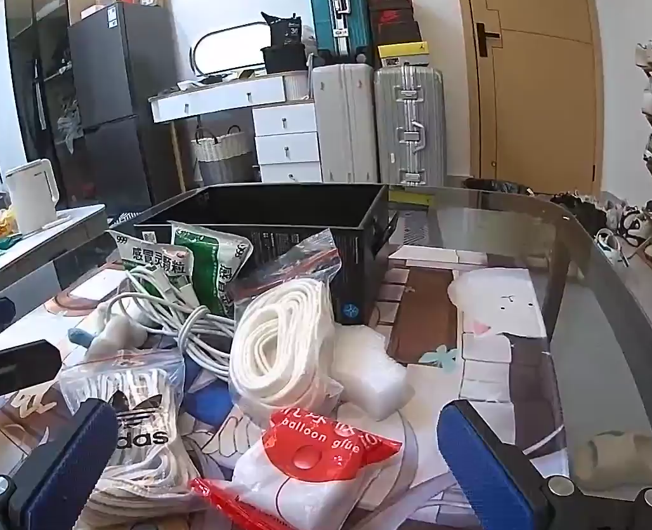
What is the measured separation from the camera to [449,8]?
188.7 cm

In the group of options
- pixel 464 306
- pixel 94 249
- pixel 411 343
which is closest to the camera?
pixel 411 343

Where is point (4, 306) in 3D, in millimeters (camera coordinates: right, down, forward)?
(-211, 23, 192)

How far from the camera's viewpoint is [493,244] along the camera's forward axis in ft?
1.367

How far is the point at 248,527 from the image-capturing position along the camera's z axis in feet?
0.392

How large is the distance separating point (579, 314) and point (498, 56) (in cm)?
230.2

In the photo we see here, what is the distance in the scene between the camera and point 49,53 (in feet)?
6.571

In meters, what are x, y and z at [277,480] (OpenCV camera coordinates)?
(-0.017, 0.081, 0.131)

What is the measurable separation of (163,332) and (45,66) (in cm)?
306.0

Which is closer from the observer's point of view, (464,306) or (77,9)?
(464,306)

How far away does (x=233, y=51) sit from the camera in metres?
2.178

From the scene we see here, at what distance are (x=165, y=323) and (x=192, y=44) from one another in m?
2.651

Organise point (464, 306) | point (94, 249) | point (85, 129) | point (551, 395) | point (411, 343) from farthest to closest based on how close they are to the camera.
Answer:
point (85, 129) → point (94, 249) → point (464, 306) → point (411, 343) → point (551, 395)

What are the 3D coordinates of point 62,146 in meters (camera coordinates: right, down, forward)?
(-1.923, -0.939, 2.327)

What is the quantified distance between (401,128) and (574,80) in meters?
1.314

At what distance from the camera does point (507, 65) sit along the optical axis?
1963 millimetres

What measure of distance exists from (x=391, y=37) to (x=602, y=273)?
6.069ft

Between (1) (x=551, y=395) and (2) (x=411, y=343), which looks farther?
(2) (x=411, y=343)

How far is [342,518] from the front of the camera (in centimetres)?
12.6

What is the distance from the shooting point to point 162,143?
2263 mm

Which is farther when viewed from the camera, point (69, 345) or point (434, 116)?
point (434, 116)

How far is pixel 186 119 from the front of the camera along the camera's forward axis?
7.449ft

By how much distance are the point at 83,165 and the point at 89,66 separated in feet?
2.479
